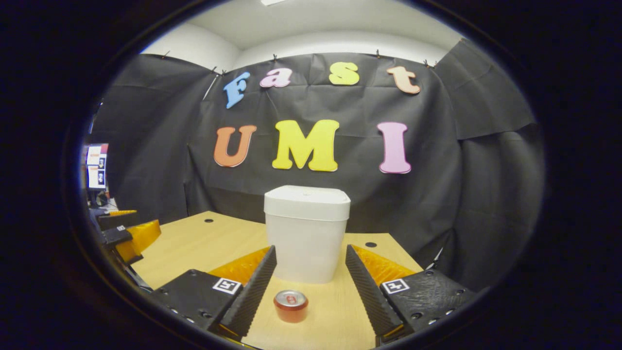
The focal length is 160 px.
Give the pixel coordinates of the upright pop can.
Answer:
(290, 306)

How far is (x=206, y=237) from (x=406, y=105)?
123.1cm

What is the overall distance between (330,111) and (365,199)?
21.51 inches

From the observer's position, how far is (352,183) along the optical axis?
0.736m

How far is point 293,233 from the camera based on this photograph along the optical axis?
323 millimetres

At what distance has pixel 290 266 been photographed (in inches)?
13.44

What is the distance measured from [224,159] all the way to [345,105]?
79.2 centimetres

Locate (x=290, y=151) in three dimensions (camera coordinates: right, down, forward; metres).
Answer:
(-0.119, -0.168, 0.798)

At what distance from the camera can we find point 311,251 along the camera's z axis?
0.327m

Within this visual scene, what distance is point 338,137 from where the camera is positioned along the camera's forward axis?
2.461 feet

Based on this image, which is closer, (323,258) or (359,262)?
(359,262)

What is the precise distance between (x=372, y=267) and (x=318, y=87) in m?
0.972

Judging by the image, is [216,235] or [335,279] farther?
[216,235]

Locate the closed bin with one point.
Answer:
(306, 233)

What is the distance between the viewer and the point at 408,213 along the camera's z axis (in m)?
0.684

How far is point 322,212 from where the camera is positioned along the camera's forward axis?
311 millimetres

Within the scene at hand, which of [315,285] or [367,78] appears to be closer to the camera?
[315,285]

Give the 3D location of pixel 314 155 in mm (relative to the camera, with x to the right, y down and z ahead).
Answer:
(5, -137, 775)

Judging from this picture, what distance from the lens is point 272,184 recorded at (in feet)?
2.662
